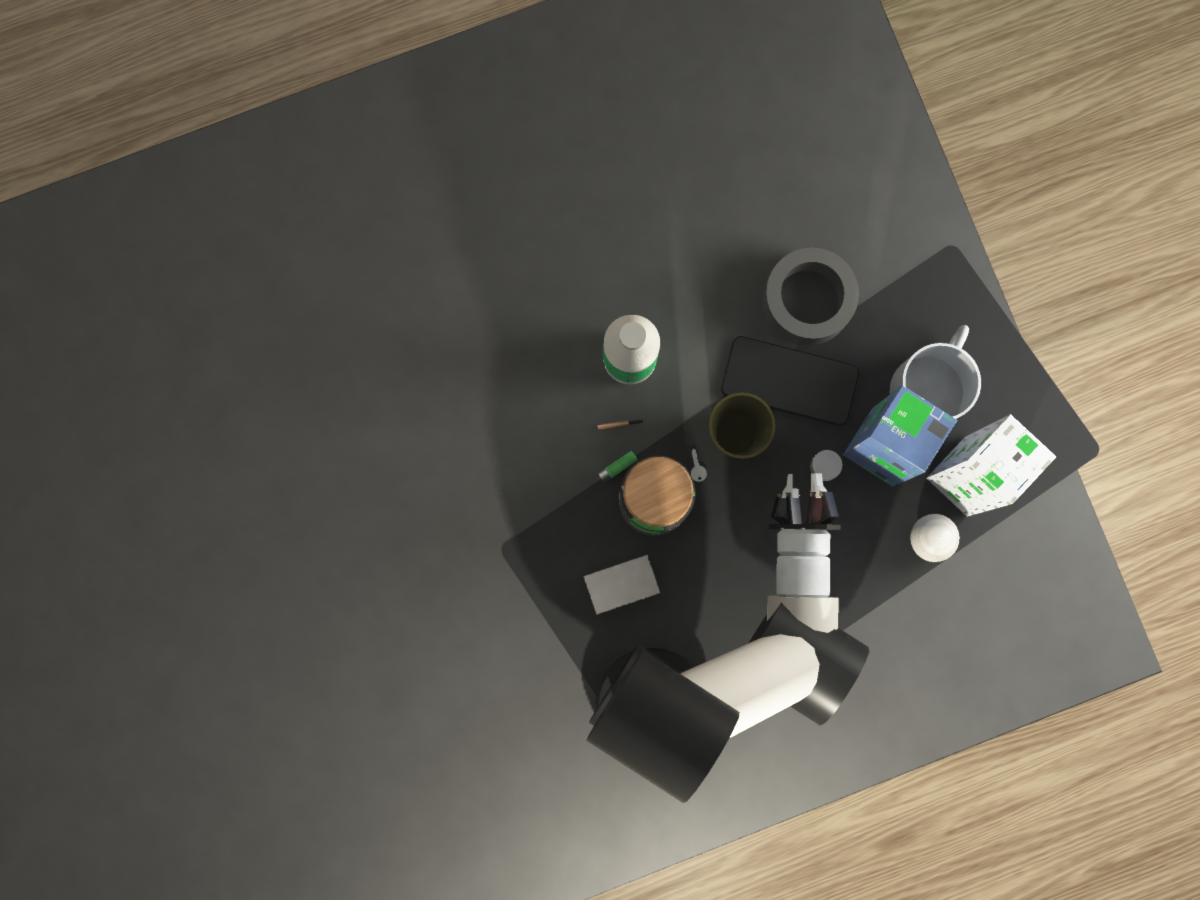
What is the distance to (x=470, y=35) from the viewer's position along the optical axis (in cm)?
198.5

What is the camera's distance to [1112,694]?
2.651 m

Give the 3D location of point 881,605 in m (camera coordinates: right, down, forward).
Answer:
(0.339, 0.188, 1.910)

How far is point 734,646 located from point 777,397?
1.004 ft

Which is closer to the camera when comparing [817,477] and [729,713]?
[729,713]

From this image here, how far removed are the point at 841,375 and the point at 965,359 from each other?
0.151m

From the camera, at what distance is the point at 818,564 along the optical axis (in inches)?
69.60

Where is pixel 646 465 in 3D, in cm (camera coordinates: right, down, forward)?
(5.3, 1.8, 178.9)

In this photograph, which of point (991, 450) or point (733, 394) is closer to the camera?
point (991, 450)

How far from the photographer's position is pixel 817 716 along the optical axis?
5.765 feet

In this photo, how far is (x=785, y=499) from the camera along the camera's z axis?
1828 mm

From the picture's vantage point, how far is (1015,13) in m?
2.777

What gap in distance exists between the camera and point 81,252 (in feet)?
6.410

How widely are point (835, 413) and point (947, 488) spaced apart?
0.161 meters

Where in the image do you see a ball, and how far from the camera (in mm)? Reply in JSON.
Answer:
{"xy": [934, 537], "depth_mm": 1861}

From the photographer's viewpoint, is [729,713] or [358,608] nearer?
[729,713]

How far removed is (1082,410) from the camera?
2702mm

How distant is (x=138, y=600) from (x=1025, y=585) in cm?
107.0
